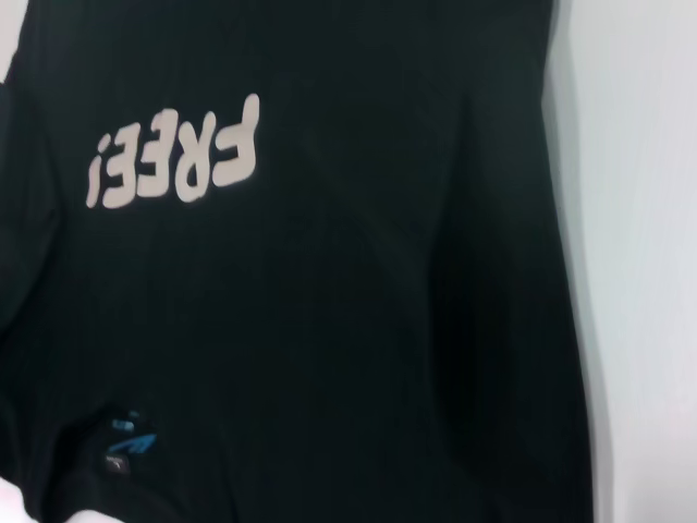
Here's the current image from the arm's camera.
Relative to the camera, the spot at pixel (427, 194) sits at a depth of 10.5 inches.
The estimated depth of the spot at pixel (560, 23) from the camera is 9.8 inches.
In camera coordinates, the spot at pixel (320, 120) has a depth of 12.6 inches.
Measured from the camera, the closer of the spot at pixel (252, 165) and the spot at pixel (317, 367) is the spot at pixel (317, 367).
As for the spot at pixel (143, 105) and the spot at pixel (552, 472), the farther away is the spot at pixel (143, 105).
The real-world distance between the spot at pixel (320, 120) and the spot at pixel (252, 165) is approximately 2.0 inches.
